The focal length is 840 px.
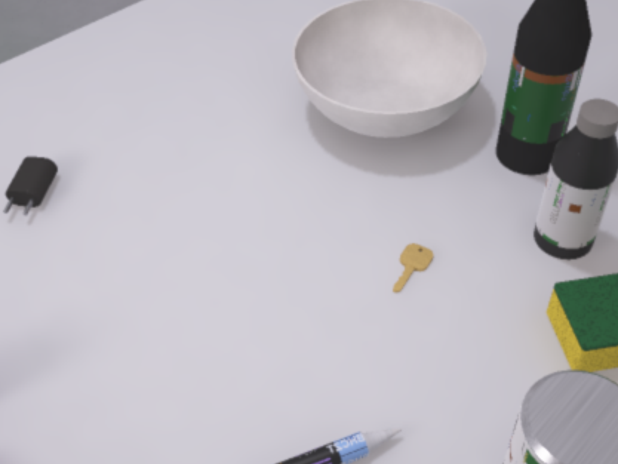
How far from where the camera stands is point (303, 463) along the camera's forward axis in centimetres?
57.8

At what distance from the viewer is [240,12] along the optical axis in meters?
0.977

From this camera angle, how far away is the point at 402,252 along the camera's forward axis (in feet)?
2.366

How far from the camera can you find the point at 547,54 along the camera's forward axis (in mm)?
684

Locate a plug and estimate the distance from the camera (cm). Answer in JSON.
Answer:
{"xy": [30, 183], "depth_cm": 76.6}

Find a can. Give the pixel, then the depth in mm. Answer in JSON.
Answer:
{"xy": [571, 458], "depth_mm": 476}

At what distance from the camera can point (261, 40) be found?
3.081 feet

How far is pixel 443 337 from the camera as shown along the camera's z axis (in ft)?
2.184

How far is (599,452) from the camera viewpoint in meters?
0.478

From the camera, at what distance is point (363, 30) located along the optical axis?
2.891 ft
